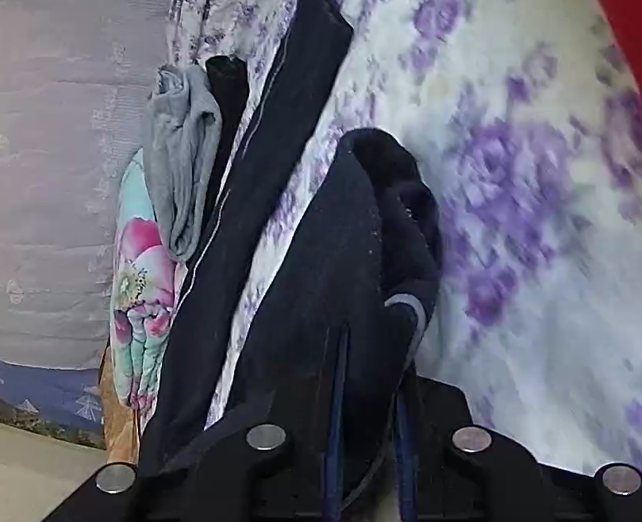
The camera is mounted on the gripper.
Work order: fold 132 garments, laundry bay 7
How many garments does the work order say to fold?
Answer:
132 garments
Depth estimate for the surface at column 148, row 120, please.
Answer:
Roughly 67.7 cm
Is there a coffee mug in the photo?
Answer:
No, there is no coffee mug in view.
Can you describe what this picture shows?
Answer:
A black gripper is at a dark piece of fabric lying on a white cloth with purple flowers, with other folded fabric items nearby.
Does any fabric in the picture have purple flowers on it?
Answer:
Yes, it does.
Estimate the distance that separates the sheet @ column 526, row 196 and the surface at column 387, row 28.
Answer:
Roughly 14.2 cm
